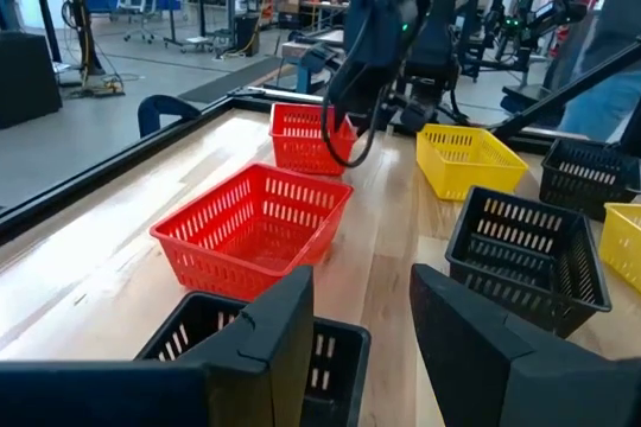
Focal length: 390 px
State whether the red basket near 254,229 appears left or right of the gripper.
left
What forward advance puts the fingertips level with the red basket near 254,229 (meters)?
0.274 metres
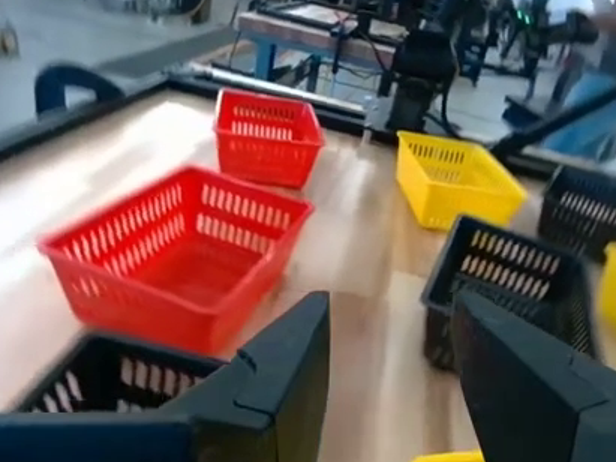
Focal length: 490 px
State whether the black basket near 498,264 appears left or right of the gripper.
right
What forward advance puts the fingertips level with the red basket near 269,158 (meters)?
0.416 metres
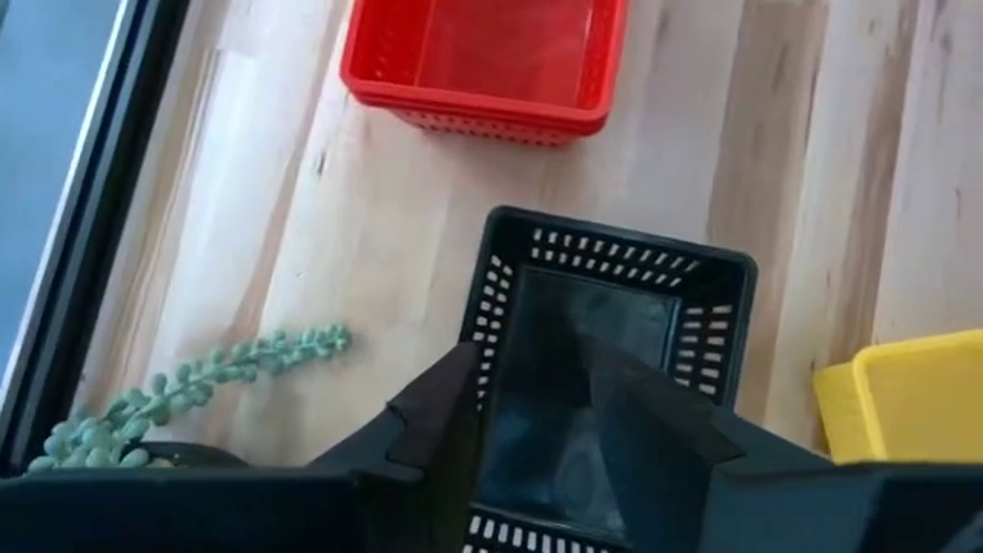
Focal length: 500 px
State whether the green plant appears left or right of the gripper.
left
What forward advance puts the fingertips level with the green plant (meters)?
0.101 metres
